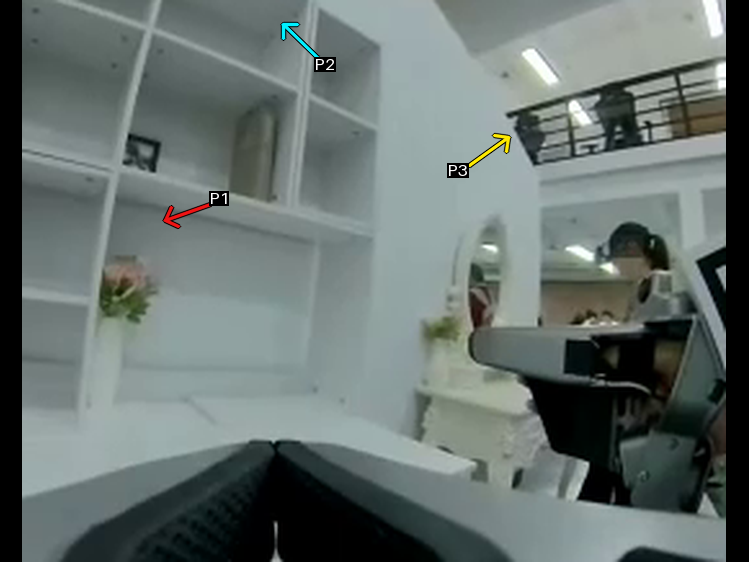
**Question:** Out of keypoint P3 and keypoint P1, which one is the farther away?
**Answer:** It's keypoint P3.

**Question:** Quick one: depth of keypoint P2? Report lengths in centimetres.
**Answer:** It's roughly 101.8cm from the lens.

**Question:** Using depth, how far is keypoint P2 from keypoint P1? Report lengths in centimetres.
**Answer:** 70.2cm or so.

